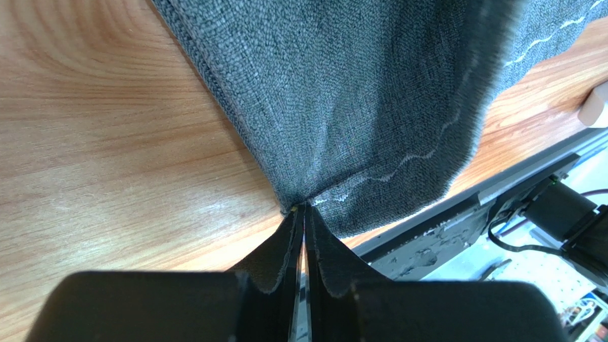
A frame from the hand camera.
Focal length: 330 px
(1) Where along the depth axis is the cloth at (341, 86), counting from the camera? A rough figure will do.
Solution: 124mm
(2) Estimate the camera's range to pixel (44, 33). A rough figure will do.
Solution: 68mm
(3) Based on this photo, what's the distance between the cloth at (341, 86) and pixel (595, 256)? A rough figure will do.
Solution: 411mm
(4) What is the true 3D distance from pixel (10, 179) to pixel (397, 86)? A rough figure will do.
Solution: 132mm
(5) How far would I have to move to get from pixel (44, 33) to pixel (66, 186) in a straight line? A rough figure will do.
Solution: 42mm
